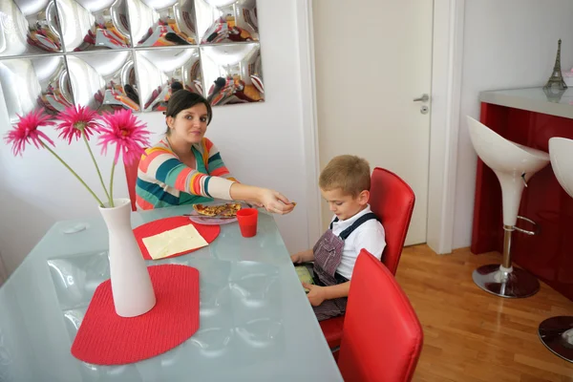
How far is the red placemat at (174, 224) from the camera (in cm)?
156.3
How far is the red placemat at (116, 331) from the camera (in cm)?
100.5
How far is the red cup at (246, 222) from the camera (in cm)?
145.9
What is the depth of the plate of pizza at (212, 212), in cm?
164.6
